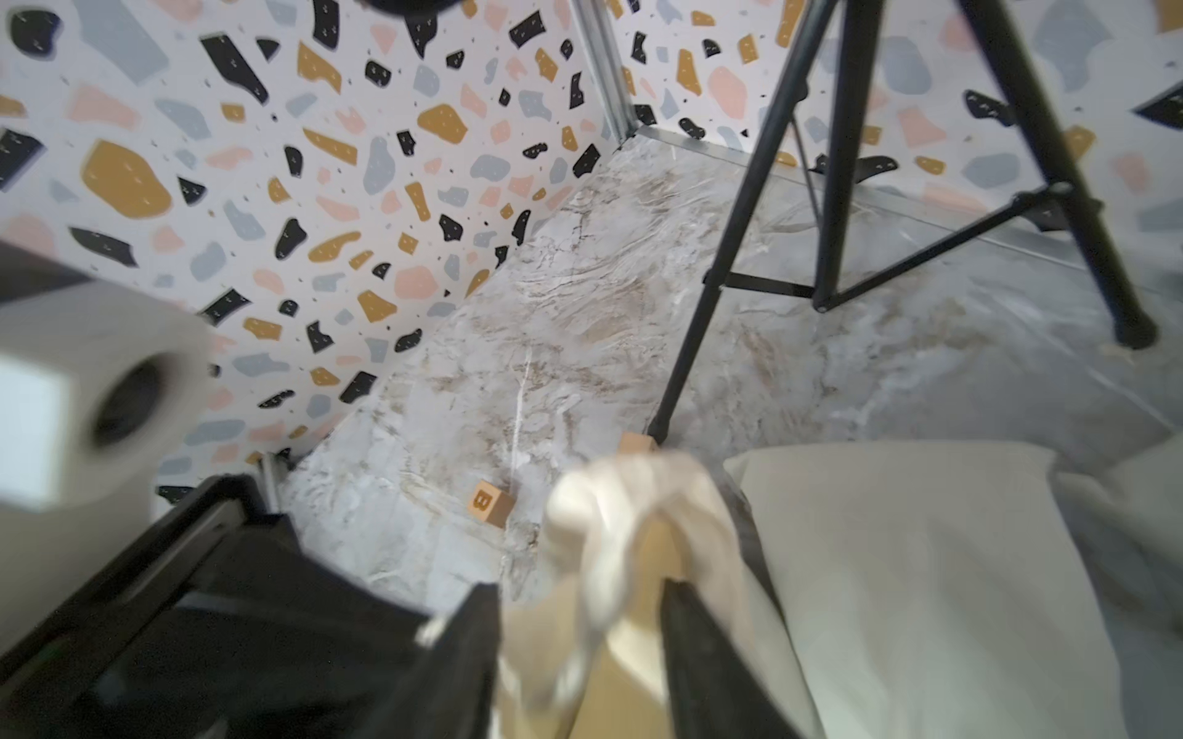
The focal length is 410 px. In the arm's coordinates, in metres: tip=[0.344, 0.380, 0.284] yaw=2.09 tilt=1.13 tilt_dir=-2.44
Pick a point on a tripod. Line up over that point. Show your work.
Tripod: pixel (1066, 191)
Going straight down, the gripper lands at: (718, 666)
Offset right in the image ≈ 0.235 m
Offset up in the image ≈ 0.192 m
Image right, in the arm's axes = (cos(yaw), sin(yaw)) = (cos(2.09), sin(2.09)) = (-0.496, 0.868)
Image up, in the arm's axes = (-sin(yaw), cos(yaw)) = (-0.868, -0.496)
Move = offset right × image right + offset up × image up = 0.235 × (-0.496, 0.868) + 0.192 × (-0.868, -0.496) = (-0.283, 0.109) m
Target = tip + move = (0.344, 0.380) + (-0.283, 0.109) = (0.061, 0.489) m
Length of the move = √((-0.283)² + 0.109²) = 0.303 m
Lined up before moving (within 0.02 m)? 0.303 ≥ 0.02, so no
